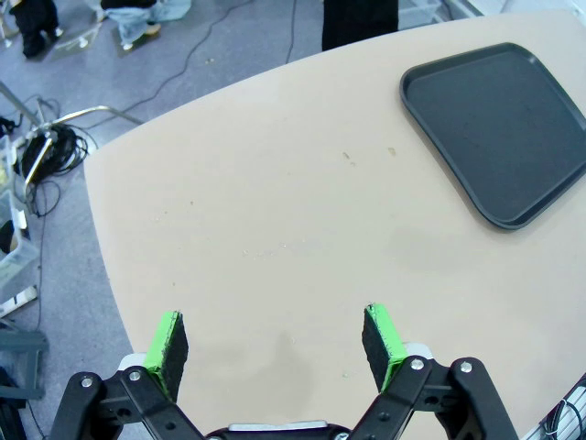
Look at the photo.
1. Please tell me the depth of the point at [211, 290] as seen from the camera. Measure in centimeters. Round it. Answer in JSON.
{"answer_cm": 36}
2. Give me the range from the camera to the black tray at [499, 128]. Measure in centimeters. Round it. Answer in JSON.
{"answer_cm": 39}
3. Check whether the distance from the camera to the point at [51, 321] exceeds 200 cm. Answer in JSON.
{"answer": false}
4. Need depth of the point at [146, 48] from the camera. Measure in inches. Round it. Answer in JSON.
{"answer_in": 65}
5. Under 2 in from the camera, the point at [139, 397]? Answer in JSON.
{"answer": false}
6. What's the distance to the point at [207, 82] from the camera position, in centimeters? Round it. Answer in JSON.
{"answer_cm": 153}
